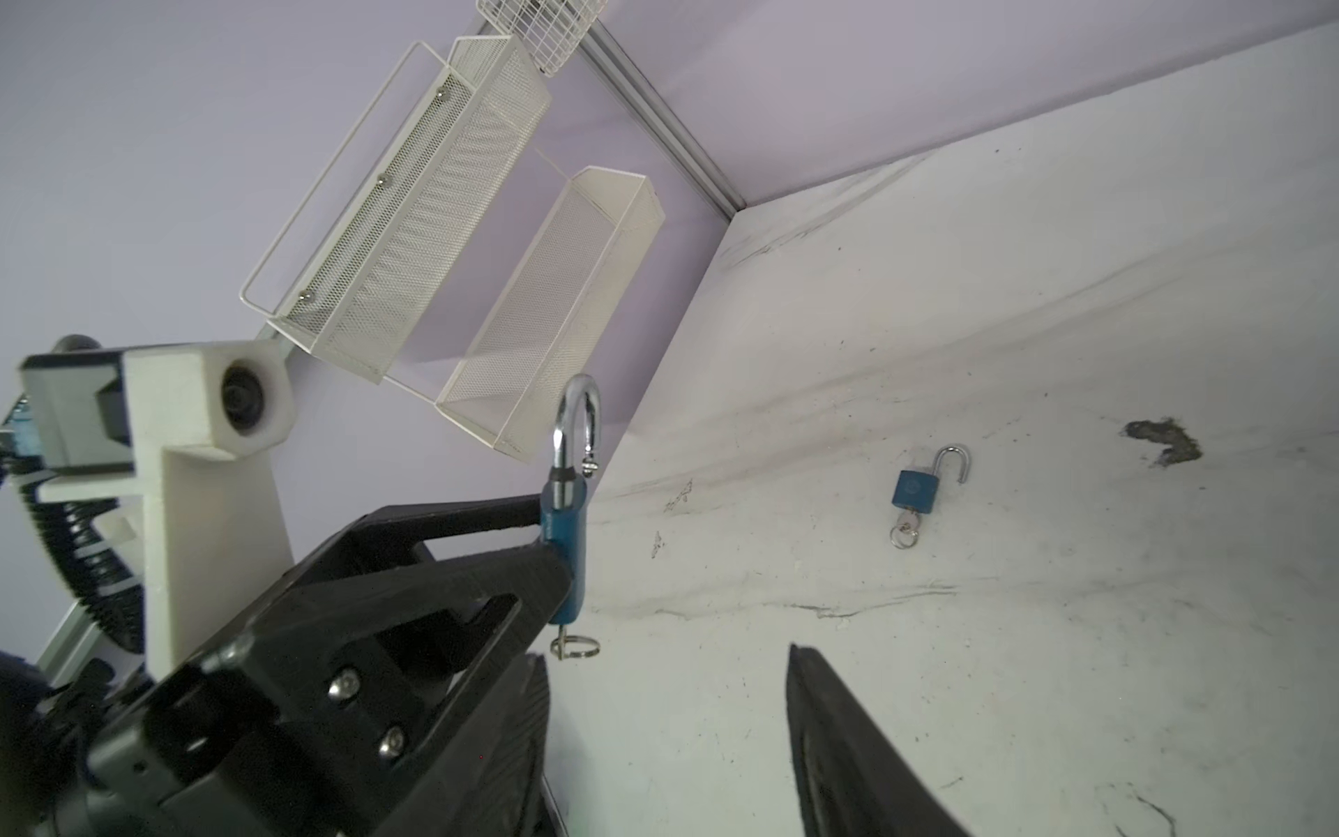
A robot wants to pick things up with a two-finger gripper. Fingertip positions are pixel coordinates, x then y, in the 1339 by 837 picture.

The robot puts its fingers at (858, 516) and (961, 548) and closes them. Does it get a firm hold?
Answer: No

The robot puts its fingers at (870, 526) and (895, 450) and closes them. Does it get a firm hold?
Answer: No

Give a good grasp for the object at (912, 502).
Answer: [[886, 488], [953, 502]]

